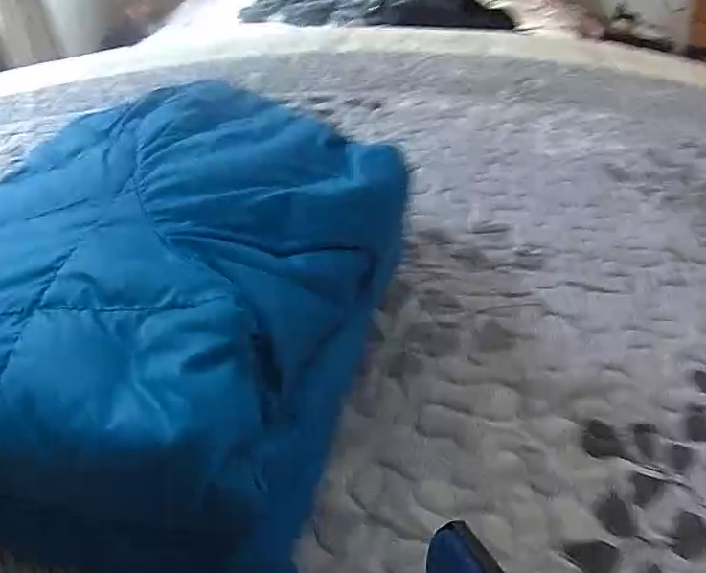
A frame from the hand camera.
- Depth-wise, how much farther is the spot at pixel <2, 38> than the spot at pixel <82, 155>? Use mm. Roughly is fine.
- 1541 mm
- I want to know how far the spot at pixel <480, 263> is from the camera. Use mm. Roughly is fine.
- 373 mm
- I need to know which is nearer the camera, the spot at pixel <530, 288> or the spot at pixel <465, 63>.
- the spot at pixel <530, 288>
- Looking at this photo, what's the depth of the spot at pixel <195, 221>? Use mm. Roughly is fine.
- 224 mm
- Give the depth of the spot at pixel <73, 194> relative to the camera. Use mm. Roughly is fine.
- 241 mm
